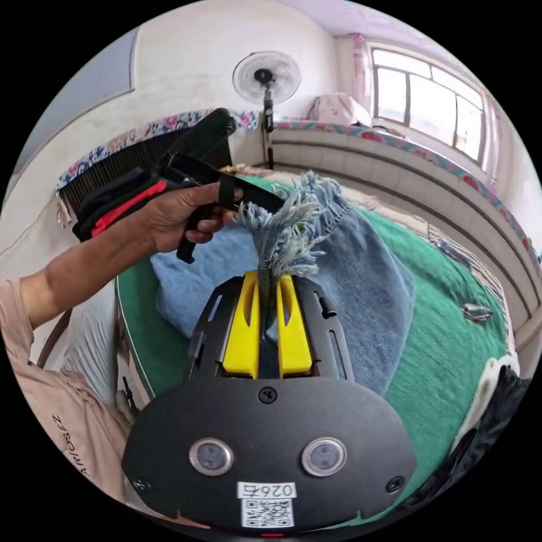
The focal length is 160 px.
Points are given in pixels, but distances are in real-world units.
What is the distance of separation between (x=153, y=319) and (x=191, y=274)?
127 mm

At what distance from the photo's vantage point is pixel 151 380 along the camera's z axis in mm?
185

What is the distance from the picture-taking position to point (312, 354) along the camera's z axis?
6.4 centimetres

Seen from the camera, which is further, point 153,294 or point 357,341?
point 153,294

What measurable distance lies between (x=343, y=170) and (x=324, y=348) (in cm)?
146.1

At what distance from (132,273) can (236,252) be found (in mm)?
327

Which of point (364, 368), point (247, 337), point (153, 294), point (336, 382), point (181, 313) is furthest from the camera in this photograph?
point (153, 294)

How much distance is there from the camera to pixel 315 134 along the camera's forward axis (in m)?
0.989

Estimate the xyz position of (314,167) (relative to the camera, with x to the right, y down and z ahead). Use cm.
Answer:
(37.7, -95.8, 122.6)

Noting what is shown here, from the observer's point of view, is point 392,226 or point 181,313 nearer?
point 181,313

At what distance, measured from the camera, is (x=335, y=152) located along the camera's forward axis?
1011 mm

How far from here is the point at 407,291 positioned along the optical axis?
0.264 m

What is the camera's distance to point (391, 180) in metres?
0.862

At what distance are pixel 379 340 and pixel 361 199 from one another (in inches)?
23.84

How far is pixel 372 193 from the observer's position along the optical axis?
101.7 centimetres

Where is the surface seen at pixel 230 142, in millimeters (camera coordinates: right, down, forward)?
(-365, -1124, 1060)

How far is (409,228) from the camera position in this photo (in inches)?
17.04

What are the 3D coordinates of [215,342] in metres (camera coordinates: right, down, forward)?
(-0.027, 0.032, 0.068)

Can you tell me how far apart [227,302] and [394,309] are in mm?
295

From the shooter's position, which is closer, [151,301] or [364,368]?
[364,368]

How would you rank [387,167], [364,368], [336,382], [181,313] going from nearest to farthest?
1. [336,382]
2. [364,368]
3. [181,313]
4. [387,167]

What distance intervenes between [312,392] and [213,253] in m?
0.333

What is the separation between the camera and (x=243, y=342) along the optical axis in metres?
0.069
